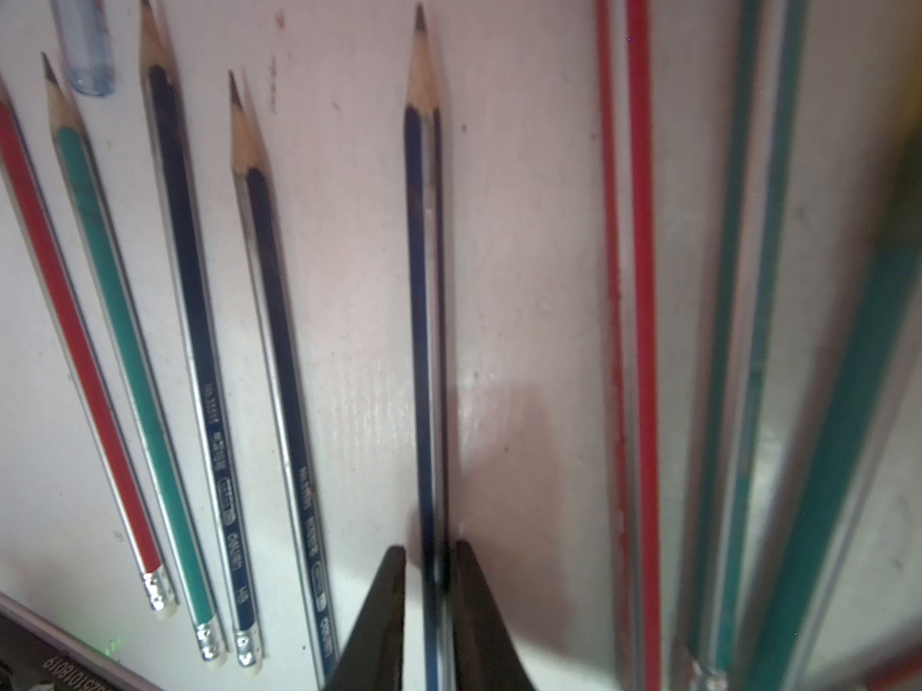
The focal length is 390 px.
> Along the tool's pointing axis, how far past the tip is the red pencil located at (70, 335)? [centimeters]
Around 5.3 cm
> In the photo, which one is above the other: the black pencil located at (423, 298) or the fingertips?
The black pencil located at (423, 298)
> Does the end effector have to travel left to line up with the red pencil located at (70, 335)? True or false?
True
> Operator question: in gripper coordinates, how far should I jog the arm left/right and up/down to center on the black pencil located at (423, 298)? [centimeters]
Left: 0.3 cm, up: 5.9 cm
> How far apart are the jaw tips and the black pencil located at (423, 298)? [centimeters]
Around 6.1 cm
